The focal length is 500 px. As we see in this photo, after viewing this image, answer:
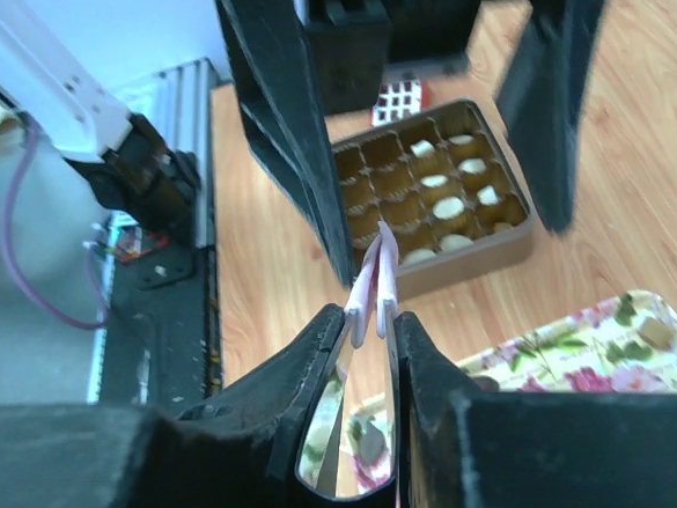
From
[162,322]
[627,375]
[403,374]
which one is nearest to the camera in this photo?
[403,374]

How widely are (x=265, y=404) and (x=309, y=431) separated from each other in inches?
0.41

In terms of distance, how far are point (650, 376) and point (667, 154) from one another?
0.24 m

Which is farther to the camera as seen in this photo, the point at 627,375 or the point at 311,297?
the point at 311,297

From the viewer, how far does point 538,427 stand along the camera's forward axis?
0.03 metres

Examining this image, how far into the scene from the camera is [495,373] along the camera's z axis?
0.42m

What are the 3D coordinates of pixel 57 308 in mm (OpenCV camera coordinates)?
(-327, 64, 616)

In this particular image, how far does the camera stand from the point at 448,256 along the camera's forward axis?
438 mm

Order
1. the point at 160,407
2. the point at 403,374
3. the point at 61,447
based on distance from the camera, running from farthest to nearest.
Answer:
1. the point at 160,407
2. the point at 403,374
3. the point at 61,447

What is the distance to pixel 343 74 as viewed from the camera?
19.1cm

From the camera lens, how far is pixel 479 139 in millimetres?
511

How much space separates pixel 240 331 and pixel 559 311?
317 millimetres

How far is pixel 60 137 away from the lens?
0.49m

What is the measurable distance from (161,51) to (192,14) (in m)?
0.08

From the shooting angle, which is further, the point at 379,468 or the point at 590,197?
the point at 590,197

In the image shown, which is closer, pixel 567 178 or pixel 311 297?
pixel 567 178

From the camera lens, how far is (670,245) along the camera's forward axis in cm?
43.0

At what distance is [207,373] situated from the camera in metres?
0.52

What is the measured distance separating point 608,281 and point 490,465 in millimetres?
468

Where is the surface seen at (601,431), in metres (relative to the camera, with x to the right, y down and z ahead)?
(0.017, 0.012, 0.031)

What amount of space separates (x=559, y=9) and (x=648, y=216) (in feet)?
1.21

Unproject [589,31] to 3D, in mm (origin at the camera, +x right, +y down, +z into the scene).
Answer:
(88, -78, 166)

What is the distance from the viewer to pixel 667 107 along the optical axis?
20.03 inches
